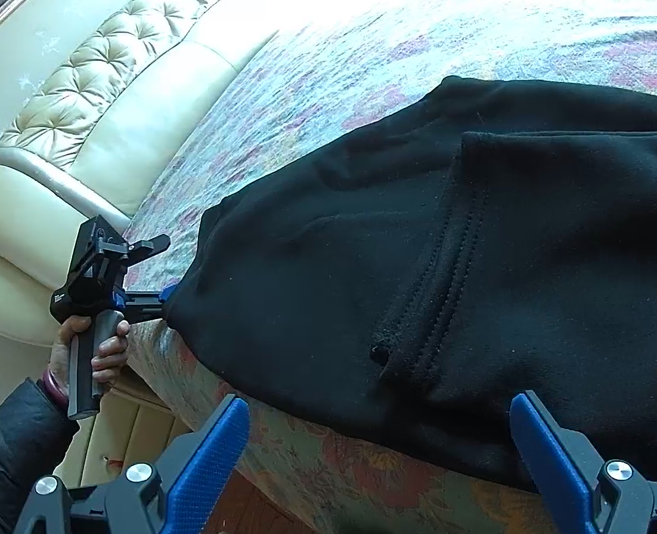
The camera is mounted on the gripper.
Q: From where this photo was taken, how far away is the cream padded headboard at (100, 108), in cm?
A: 90.4 centimetres.
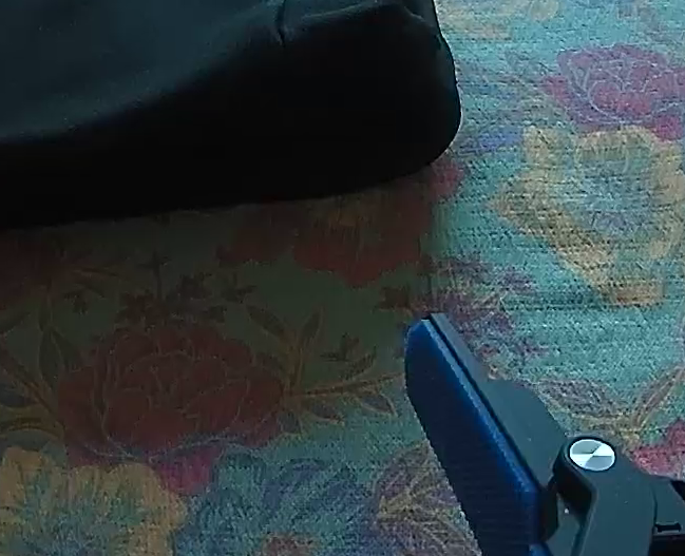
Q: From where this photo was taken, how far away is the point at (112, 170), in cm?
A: 19.4 centimetres.
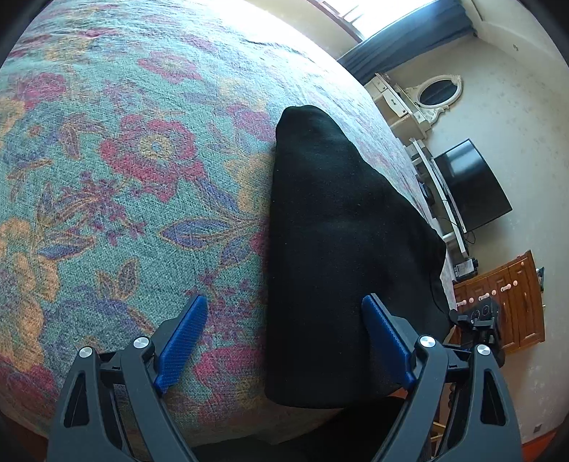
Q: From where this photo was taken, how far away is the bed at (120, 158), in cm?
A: 10.2 centimetres.
